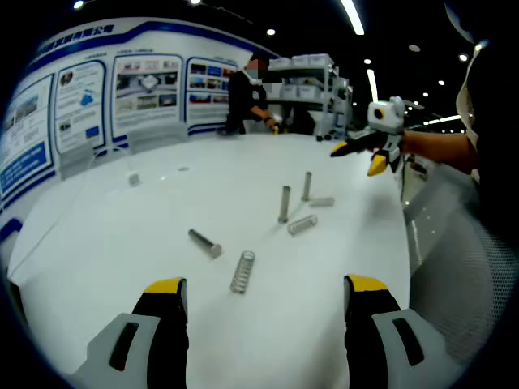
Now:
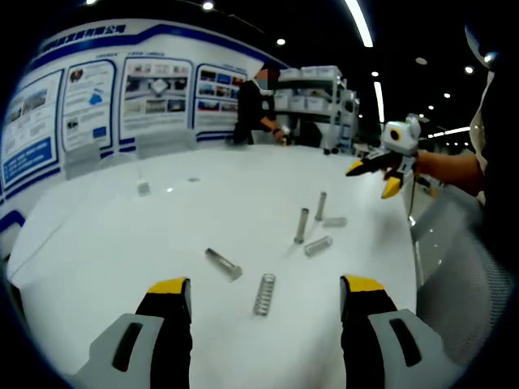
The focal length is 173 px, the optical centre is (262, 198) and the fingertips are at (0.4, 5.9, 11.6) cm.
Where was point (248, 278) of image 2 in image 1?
[228, 256]
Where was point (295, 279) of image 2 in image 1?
[277, 258]
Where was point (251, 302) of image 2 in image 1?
[229, 279]
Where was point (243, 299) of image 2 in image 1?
[223, 277]
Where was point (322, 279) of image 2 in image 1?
[307, 258]
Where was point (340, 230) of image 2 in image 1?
[327, 210]
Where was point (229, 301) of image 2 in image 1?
[209, 279]
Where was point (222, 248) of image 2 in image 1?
[205, 229]
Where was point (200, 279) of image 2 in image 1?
[183, 259]
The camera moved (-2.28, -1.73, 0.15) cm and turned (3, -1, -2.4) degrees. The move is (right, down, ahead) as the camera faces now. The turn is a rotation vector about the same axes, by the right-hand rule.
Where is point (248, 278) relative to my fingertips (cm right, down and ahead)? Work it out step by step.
Match in image 1: (228, 256)
Lens distortion: small
Without the rotation = (228, 256) rotated by (-3, 1, 2.4) degrees = (228, 265)
Shift in x = 228 − 248 = -20 px
Pixels from centre = 228 − 262 = -34 px
Depth = (focal length × move right − pixels from centre × move ahead) ÷ shift = (173 × (-2.28) − (-34) × 0.15) ÷ (-20) = (-394.44 − (-5.1)) ÷ (-20) = -389.34 ÷ (-20) = 19.5 cm
Right of the camera ≈ -1.7 cm
Down from the camera ≈ 9.9 cm
Offset = (right, down, depth) − fingertips = (-1.7, 9.9, 19.5) − (0.4, 5.9, 11.6) = (-2.1, 4.0, 7.9) cm
Is that point where the fingertips would close? no
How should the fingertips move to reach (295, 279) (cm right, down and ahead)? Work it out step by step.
Match in image 1: (277, 258)
Lens distortion: too large to triangulate
Estimated depth ≈ 19.3 cm
Right of the camera ≈ 4.1 cm
Down from the camera ≈ 10.1 cm
Offset = (right, down, depth) − fingertips = (4.1, 10.1, 19.3) − (0.4, 5.9, 11.6) = (3.7, 4.2, 7.7) cm
Is that point where the fingertips would close? no
